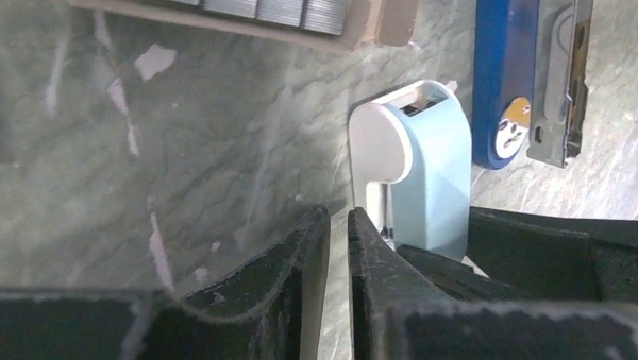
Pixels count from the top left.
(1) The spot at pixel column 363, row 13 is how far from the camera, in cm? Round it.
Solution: Close to 12 centimetres.
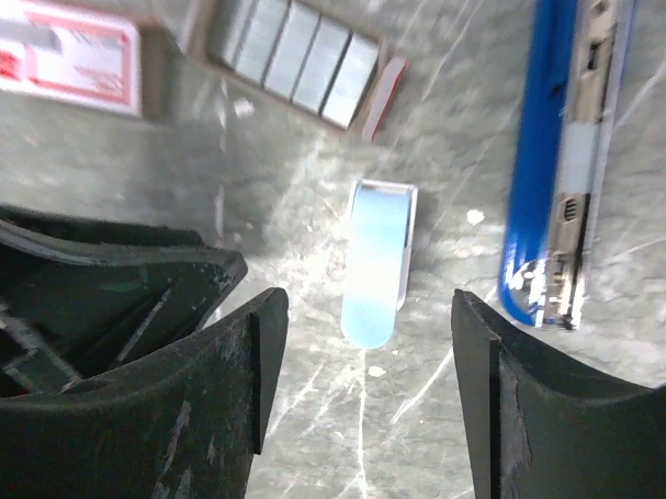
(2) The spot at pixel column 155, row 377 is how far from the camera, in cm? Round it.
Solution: Close to 9 centimetres.
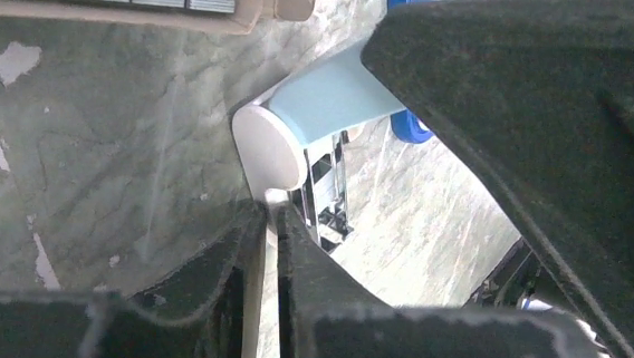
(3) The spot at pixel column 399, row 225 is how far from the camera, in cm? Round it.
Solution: Close to 24 centimetres.
